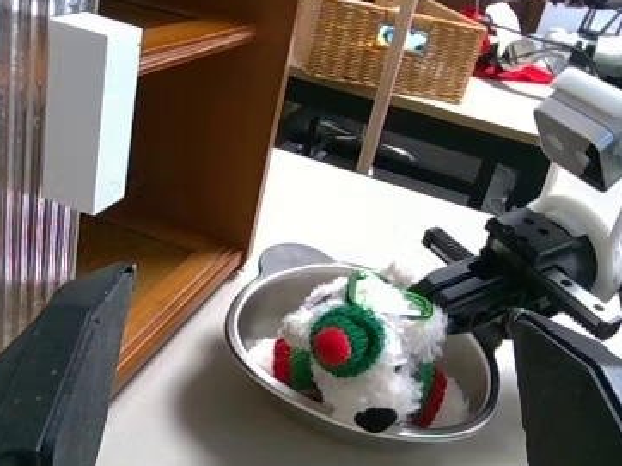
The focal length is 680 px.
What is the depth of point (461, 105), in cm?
121.0
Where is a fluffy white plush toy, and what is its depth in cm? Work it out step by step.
Location: (358, 348)
Opposite edges: (332, 410), (435, 307)
Apparent size = √((435 − 332)² + (410 − 307)²) = 146 px
True size ≈ 7.0 cm
Depth = focal length × true size ÷ apparent size = 680 × 7.0 ÷ 146 = 32.6 cm
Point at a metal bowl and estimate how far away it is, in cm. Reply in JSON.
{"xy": [280, 288], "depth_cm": 40.6}
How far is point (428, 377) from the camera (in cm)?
33.4
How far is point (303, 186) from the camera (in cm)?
67.8
